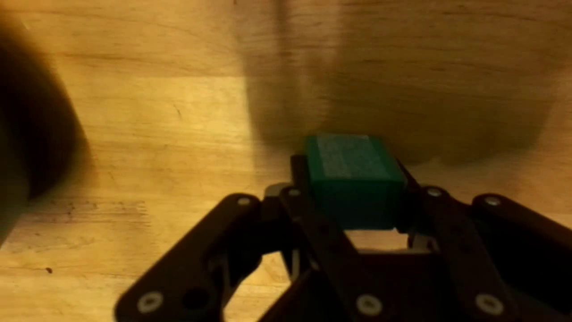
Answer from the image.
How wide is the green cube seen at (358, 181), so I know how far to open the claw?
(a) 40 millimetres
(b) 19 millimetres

a

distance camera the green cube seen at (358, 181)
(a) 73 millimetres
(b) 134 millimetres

b

